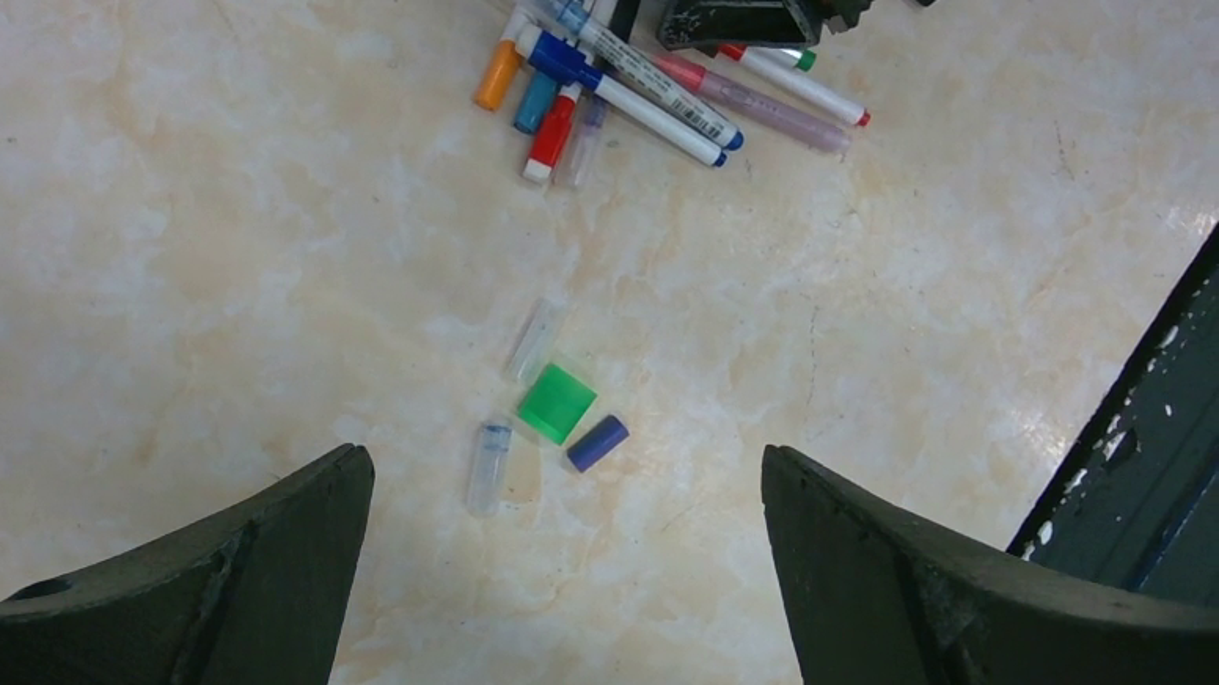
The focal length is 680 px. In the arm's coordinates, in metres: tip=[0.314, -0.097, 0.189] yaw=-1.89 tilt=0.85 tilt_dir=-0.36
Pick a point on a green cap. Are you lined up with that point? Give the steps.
Green cap: pixel (560, 399)
Where the gripper would land if it went straight down: (548, 409)
Error right in the image ≈ 0.005 m
Error up in the image ≈ 0.005 m
Image right, in the arm's axes = (cos(yaw), sin(yaw)) = (cos(-1.89), sin(-1.89)) = (-0.314, -0.949)
Image up, in the arm's axes = (-sin(yaw), cos(yaw)) = (0.949, -0.314)
Move = error right · image right + error up · image up = 0.005 · (-0.314, -0.949) + 0.005 · (0.949, -0.314) = (0.003, -0.006) m
Goal = tip + move = (0.314, -0.097) + (0.003, -0.006) = (0.317, -0.103) m
Length of the move = √(0.003² + (-0.006)²) = 0.007 m
Lined up (within 0.02 m)? 0.007 < 0.02, so yes
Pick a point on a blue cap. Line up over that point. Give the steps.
Blue cap: pixel (605, 435)
Where the gripper would land if it went straight down: (548, 409)
Error right in the image ≈ 0.027 m
Error up in the image ≈ -0.013 m
Image right, in the arm's axes = (cos(yaw), sin(yaw)) = (cos(-1.89), sin(-1.89)) = (-0.314, -0.949)
Image up, in the arm's axes = (-sin(yaw), cos(yaw)) = (0.949, -0.314)
Move = error right · image right + error up · image up = 0.027 · (-0.314, -0.949) + (-0.013) · (0.949, -0.314) = (-0.021, -0.022) m
Goal = tip + move = (0.314, -0.097) + (-0.021, -0.022) = (0.293, -0.119) m
Length of the move = √((-0.021)² + (-0.022)²) = 0.030 m
Lined up before the move (within 0.02 m)? 0.030 ≥ 0.02, so no
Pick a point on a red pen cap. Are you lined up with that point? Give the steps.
Red pen cap: pixel (684, 71)
Where the gripper would land if it went straight down: (548, 409)
Error right in the image ≈ 0.064 m
Error up in the image ≈ 0.160 m
Image right, in the arm's axes = (cos(yaw), sin(yaw)) = (cos(-1.89), sin(-1.89)) = (-0.314, -0.949)
Image up, in the arm's axes = (-sin(yaw), cos(yaw)) = (0.949, -0.314)
Move = error right · image right + error up · image up = 0.064 · (-0.314, -0.949) + 0.160 · (0.949, -0.314) = (0.132, -0.111) m
Goal = tip + move = (0.314, -0.097) + (0.132, -0.111) = (0.446, -0.208) m
Length of the move = √(0.132² + (-0.111)²) = 0.172 m
Lined up (within 0.02 m)? 0.172 ≥ 0.02, so no
